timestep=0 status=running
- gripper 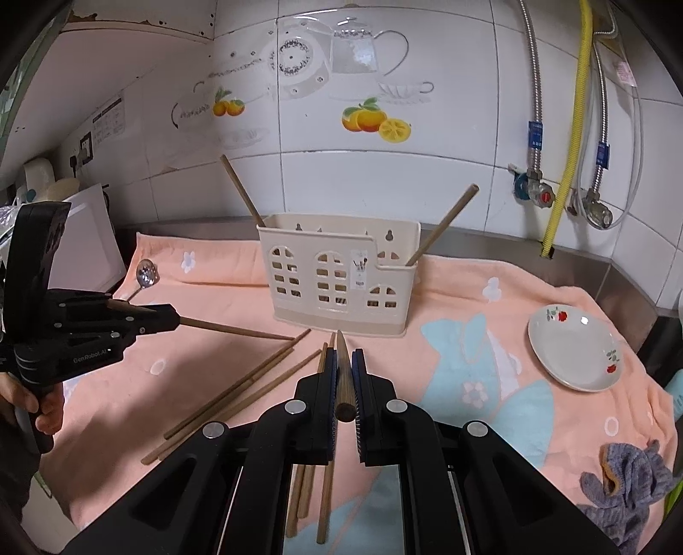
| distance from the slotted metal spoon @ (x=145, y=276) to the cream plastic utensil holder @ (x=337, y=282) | 0.45 m |
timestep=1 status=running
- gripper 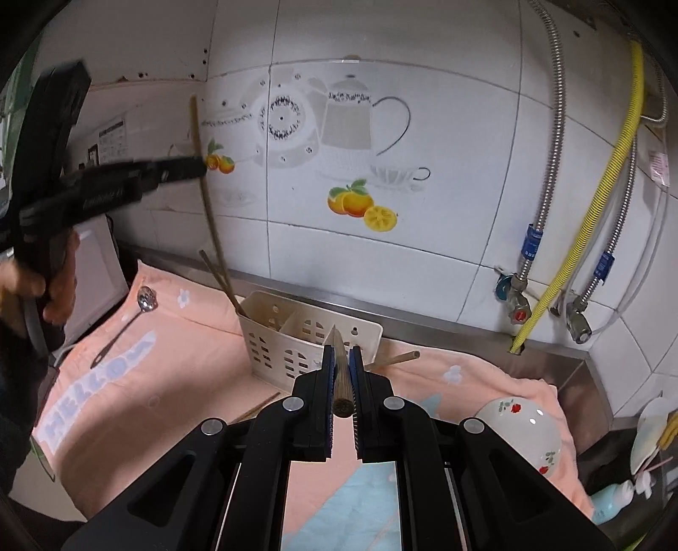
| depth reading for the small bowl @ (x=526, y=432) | 0.31 m |
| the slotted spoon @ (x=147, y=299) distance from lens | 0.50 m |
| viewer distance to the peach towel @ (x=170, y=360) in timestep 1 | 0.41 m |
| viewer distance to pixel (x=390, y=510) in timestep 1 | 0.24 m |
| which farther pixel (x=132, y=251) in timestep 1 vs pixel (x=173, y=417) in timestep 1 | Pixel (x=132, y=251) in timestep 1 |
